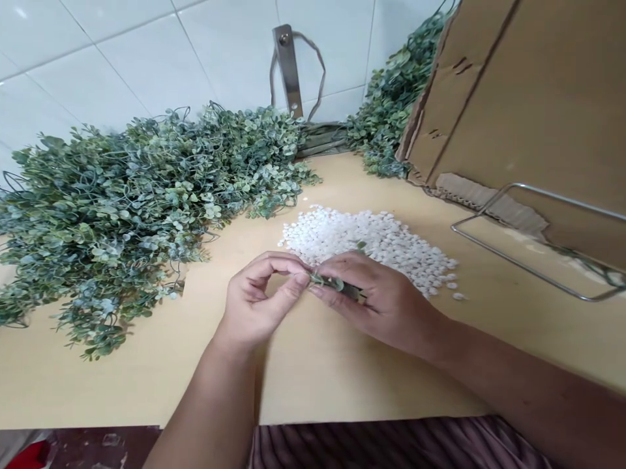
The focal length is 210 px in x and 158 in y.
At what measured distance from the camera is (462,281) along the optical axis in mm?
277

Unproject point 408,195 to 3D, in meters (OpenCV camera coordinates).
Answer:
(0.152, -0.085, 0.385)

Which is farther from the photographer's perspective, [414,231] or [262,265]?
[414,231]

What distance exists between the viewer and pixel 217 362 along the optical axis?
15.5 centimetres

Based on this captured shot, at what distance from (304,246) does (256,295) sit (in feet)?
0.51

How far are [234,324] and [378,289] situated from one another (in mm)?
120

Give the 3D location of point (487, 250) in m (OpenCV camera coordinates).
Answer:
(0.203, 0.026, 0.301)

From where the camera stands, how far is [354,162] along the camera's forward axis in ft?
1.54

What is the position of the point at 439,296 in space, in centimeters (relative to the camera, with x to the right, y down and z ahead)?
(13.5, 9.2, 26.5)

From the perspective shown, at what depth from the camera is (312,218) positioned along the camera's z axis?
357 mm

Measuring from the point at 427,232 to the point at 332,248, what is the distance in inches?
5.17

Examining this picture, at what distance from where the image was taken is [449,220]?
1.114ft

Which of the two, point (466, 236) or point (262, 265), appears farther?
point (466, 236)

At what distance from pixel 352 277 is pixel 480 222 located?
258 mm

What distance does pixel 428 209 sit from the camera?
35.8 cm

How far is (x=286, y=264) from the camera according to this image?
17.9 centimetres

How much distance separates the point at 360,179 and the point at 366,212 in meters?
0.12

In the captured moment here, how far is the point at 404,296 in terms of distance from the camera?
16.5 cm

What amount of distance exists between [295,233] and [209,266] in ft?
0.52

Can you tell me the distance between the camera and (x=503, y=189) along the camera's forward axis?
29.0 centimetres
